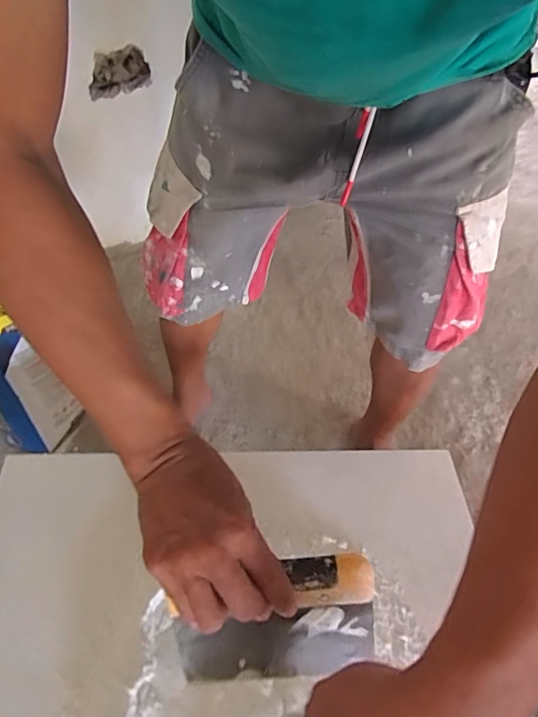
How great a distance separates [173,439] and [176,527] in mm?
56

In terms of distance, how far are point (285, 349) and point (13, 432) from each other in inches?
24.45

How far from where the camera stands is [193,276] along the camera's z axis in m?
0.658

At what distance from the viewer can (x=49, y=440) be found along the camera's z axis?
100.3cm

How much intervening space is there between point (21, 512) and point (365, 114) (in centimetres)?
62.1

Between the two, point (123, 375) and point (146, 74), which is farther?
point (146, 74)

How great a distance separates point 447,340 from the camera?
0.660 m

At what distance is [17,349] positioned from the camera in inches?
31.21

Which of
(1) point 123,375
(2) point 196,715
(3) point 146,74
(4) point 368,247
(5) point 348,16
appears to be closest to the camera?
(5) point 348,16

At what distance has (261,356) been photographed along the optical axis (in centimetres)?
119.7

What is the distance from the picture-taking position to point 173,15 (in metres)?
0.953

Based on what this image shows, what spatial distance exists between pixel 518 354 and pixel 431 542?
0.780 m

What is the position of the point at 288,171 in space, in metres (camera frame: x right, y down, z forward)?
(0.023, -0.212, 0.540)

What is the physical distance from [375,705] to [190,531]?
0.127 metres

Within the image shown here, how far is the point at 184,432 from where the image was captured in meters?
0.348

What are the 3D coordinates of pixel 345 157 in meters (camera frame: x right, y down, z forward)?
(0.084, -0.221, 0.524)

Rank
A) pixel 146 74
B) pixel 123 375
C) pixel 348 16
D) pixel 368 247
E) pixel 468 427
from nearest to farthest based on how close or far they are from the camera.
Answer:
pixel 348 16, pixel 123 375, pixel 368 247, pixel 146 74, pixel 468 427

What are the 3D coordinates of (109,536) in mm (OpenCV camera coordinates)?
(-194, 213, 620)

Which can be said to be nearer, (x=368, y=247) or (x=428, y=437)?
(x=368, y=247)

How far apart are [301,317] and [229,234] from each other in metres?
0.675

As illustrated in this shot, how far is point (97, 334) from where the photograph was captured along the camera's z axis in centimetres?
30.9

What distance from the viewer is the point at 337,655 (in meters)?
0.414

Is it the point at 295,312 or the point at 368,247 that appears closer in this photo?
the point at 368,247
